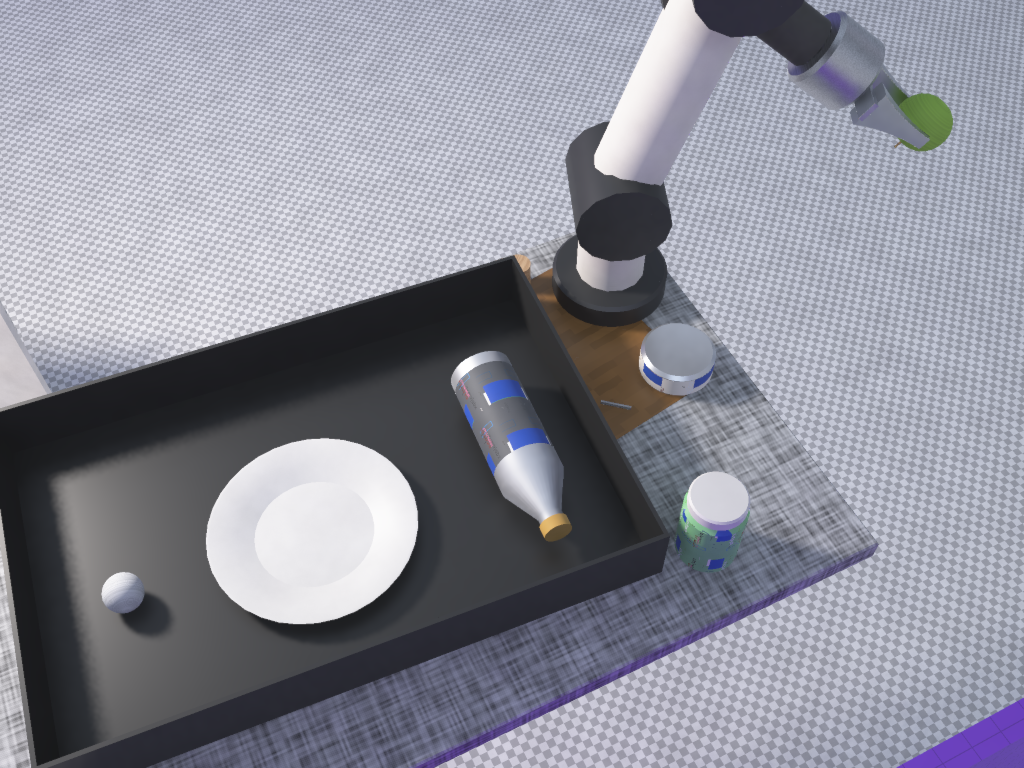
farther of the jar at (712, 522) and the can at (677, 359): The can
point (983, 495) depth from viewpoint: 2.18 metres
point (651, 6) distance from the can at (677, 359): 2.22 metres
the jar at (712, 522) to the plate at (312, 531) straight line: 0.41 metres
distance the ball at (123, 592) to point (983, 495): 1.73 metres
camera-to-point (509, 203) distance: 2.69 metres
